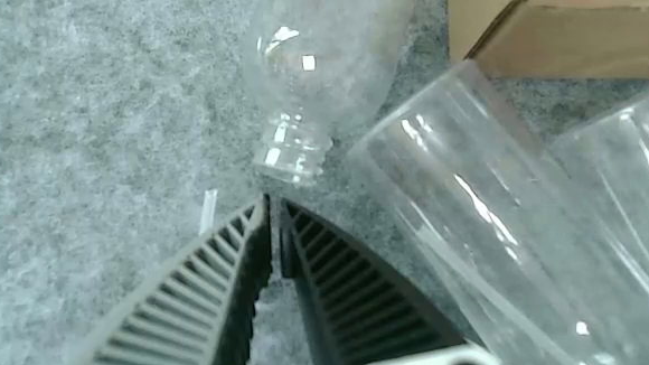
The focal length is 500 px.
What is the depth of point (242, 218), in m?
0.12
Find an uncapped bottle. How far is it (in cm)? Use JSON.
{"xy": [326, 29], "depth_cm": 16.4}
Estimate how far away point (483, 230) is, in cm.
15.2
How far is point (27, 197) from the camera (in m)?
0.15
